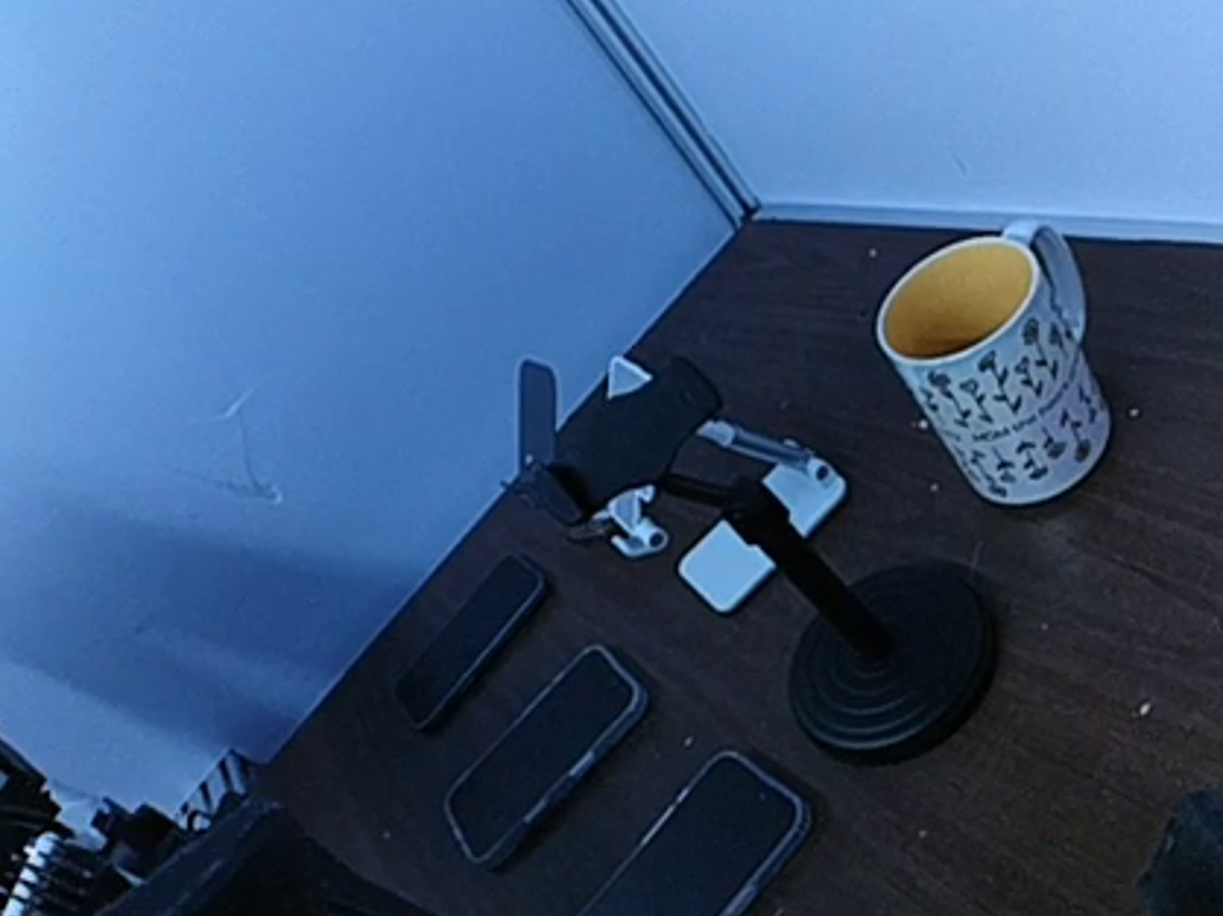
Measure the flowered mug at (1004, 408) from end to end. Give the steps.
Actual size ≈ 14.4 cm
Opposite edges: (960, 240), (1030, 506)
Apparent size = √((1030 − 960)² + (506 − 240)²) = 275 px
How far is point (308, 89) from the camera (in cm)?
76.0
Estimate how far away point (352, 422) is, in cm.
81.8
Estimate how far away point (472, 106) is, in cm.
84.6
